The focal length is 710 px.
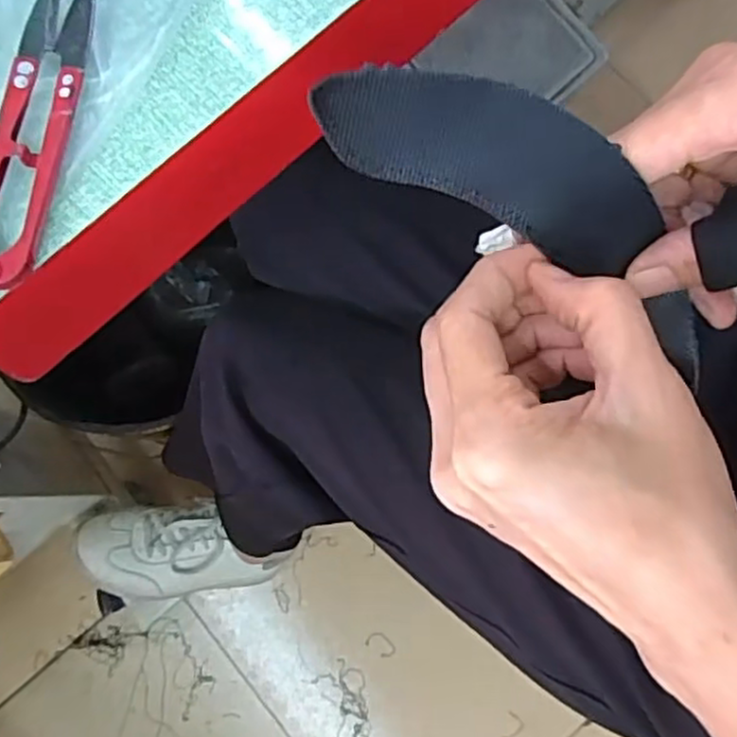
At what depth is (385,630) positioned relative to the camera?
0.960 m

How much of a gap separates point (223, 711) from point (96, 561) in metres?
0.309

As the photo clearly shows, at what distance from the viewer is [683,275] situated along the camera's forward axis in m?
0.236

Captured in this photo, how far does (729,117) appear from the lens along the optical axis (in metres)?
0.204

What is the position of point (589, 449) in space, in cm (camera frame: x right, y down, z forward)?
(6.1, 2.1, 19.9)

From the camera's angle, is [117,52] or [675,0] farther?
[675,0]

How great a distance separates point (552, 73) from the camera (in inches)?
38.44

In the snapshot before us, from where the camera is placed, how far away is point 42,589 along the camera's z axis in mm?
946

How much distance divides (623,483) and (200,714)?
887 millimetres

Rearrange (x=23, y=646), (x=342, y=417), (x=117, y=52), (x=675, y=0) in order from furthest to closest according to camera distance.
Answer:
1. (x=675, y=0)
2. (x=23, y=646)
3. (x=342, y=417)
4. (x=117, y=52)

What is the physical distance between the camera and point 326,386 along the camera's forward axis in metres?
0.456

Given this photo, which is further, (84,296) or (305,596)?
(305,596)

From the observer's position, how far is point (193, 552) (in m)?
0.790

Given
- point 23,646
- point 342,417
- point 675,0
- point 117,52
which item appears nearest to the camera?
point 117,52

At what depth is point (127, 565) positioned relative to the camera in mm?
772

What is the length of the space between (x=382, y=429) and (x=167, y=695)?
673 millimetres

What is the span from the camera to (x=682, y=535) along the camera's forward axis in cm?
19.9

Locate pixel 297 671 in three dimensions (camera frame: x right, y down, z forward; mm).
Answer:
(-92, 382, 940)

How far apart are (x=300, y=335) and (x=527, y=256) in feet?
0.786

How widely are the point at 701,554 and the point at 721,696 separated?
0.044 metres

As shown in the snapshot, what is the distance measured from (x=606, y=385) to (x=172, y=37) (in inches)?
7.60

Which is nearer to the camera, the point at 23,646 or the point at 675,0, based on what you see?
the point at 23,646

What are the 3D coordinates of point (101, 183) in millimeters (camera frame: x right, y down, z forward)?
(-92, -65, 240)
